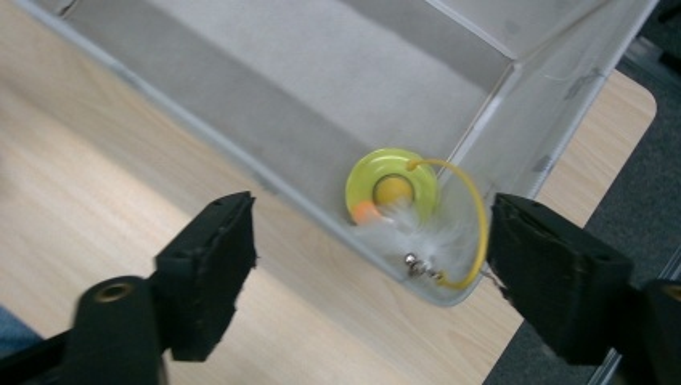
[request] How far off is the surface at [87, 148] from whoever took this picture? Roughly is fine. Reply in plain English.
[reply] Along the camera's viewing axis, the surface at [87, 148] is 382 mm out.
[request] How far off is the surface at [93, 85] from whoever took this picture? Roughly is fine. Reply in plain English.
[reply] Along the camera's viewing axis, the surface at [93, 85] is 388 mm out.
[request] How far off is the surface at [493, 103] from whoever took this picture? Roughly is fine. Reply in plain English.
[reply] Along the camera's viewing axis, the surface at [493, 103] is 379 mm out.
